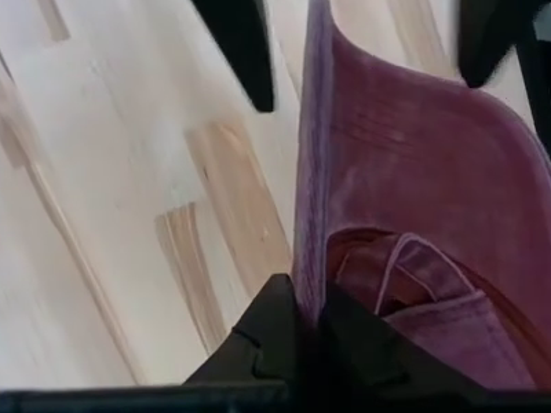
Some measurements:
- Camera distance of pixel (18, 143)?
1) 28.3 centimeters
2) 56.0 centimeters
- 1
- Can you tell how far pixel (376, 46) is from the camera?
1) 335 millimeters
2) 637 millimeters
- 1
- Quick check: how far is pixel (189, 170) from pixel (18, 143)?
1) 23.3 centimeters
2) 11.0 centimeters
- 2
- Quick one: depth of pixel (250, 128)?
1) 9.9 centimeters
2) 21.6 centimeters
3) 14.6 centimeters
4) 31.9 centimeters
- 4
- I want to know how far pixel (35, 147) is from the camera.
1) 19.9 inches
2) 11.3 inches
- 2
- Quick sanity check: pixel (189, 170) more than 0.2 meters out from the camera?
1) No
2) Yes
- 2
